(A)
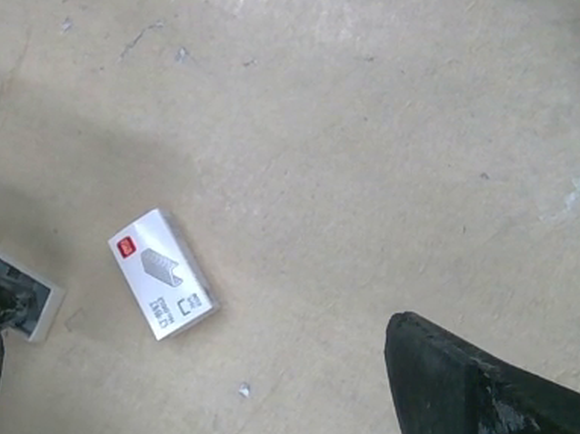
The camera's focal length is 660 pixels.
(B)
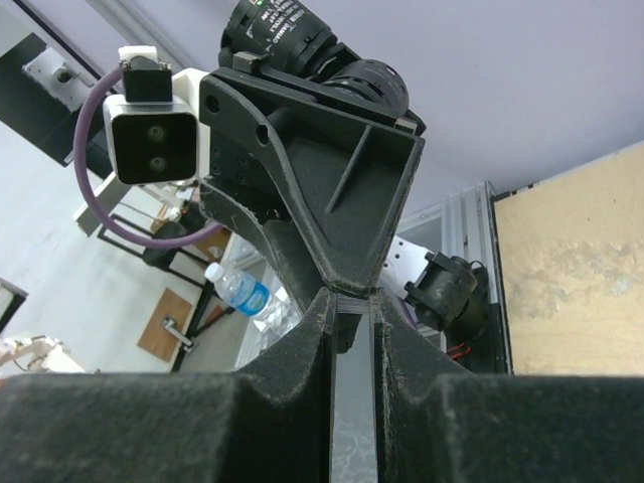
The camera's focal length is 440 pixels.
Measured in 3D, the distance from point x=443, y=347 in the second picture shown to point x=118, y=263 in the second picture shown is 242.0 cm.
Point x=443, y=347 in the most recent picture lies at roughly 62.0 cm from the camera.
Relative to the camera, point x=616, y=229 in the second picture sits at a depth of 55.9 cm.
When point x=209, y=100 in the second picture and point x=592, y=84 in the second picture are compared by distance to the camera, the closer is point x=209, y=100 in the second picture.
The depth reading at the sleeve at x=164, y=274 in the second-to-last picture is 29.6 cm.
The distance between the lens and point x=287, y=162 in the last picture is 17.5 cm.
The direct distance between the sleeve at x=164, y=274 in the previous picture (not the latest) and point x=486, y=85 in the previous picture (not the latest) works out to 16.0 cm.
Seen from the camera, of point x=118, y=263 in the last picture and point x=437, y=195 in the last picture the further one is point x=118, y=263 in the last picture.
